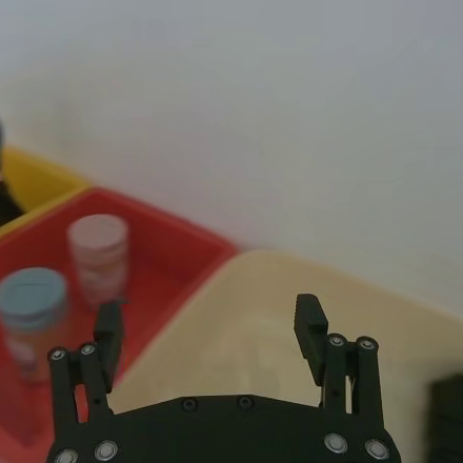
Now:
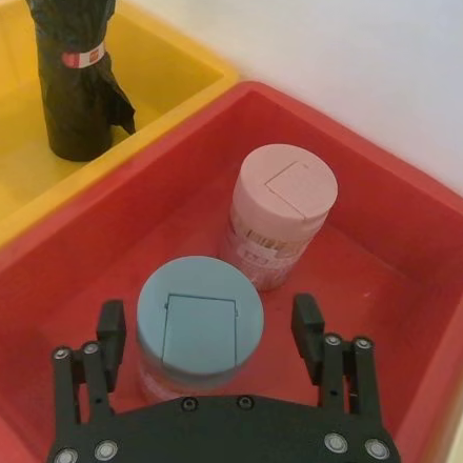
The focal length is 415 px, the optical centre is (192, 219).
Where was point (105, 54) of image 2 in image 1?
[1, 180]
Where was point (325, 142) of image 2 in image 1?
[138, 215]
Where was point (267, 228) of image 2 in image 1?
[86, 258]
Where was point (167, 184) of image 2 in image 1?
[40, 250]
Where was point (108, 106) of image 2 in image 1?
[6, 211]
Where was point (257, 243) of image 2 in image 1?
[86, 270]
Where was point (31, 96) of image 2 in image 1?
out of view
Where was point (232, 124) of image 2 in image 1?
[84, 213]
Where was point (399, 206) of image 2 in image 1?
[184, 245]
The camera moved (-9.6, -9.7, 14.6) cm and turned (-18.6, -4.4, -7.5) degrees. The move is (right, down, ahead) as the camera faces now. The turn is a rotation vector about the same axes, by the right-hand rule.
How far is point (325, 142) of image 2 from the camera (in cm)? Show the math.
Same point in image 1: (138, 215)
Lens distortion: small
With the camera's turn undone = (138, 215) rotated by (18.6, 4.4, 7.5) degrees = (178, 70)
Disparity in x = 178 − 325 = -147 px
Pixels from centre = 178 − 192 = -14 px
Depth = (focal length × move right − pixels from centre × move ahead) / disparity = (415 × (-9.6) − (-14) × 14.6) / (-147) = (-3984 − (-204.4)) / (-147) = -3779.6 / (-147) = 25.7 cm
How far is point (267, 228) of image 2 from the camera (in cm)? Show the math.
Same point in image 1: (86, 258)
Lens distortion: small
With the camera's turn undone = (86, 258) rotated by (18.6, 4.4, 7.5) degrees = (122, 110)
Disparity in x = 122 − 267 = -145 px
Pixels from centre = 122 − 192 = -70 px
Depth = (focal length × move right − pixels from centre × move ahead) / disparity = (415 × (-9.6) − (-70) × 14.6) / (-145) = (-3984 − (-1022)) / (-145) = -2962 / (-145) = 20.4 cm
